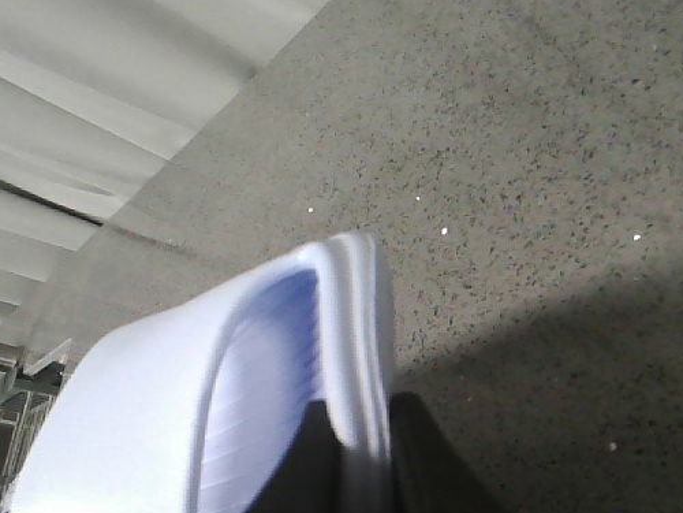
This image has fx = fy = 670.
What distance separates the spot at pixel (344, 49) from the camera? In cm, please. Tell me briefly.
The spot at pixel (344, 49) appears at a camera distance of 55.3cm.

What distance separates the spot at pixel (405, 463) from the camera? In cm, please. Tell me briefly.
The spot at pixel (405, 463) appears at a camera distance of 8.8cm.

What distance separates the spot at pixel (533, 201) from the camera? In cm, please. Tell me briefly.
The spot at pixel (533, 201) appears at a camera distance of 32.1cm.

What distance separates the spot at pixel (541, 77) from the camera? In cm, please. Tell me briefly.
The spot at pixel (541, 77) appears at a camera distance of 34.9cm.

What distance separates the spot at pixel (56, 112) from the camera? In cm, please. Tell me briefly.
The spot at pixel (56, 112) appears at a camera distance of 78.4cm.

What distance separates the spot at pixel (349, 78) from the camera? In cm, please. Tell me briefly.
The spot at pixel (349, 78) appears at a camera distance of 52.8cm.

